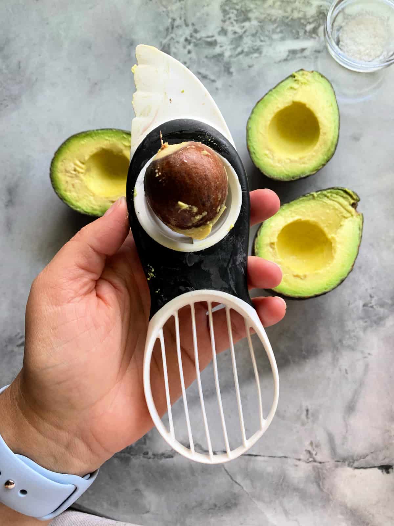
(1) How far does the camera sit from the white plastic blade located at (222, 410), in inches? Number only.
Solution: 14.7
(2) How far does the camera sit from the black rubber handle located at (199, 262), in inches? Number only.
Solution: 13.7
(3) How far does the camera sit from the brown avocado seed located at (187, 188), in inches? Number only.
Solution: 12.4
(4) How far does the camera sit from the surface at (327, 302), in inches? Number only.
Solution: 17.1
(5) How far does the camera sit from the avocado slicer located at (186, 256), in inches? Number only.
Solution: 13.6
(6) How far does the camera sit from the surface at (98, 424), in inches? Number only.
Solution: 14.2
